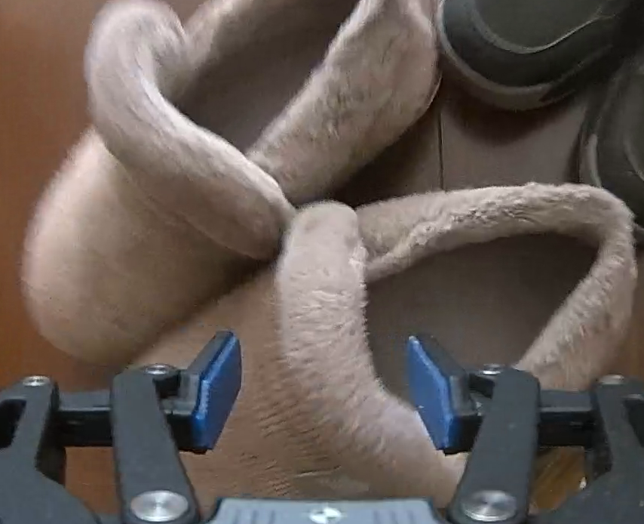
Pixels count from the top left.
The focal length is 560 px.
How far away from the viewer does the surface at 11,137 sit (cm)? 38.4 centimeters
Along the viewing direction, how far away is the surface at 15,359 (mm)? 363 millimeters
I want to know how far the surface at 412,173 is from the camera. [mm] 314 millimeters
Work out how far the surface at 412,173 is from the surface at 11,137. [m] 0.305 meters
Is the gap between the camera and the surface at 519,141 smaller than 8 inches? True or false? false
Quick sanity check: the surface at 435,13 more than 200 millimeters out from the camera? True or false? true
